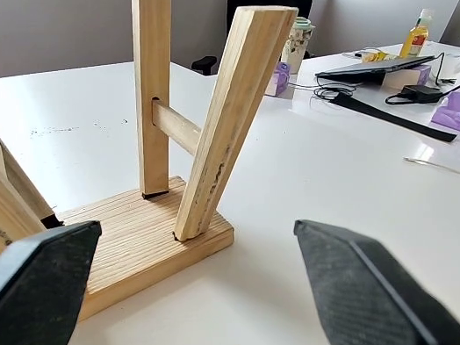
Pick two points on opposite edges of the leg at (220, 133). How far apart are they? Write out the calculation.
Actual size ≈ 19.6 cm
Edges: (181, 239), (268, 7)
Apparent size = √((268 − 181)² + (239 − 7)²) = 248 px
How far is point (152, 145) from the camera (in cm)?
29.3
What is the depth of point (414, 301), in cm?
5.3
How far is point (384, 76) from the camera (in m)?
0.780
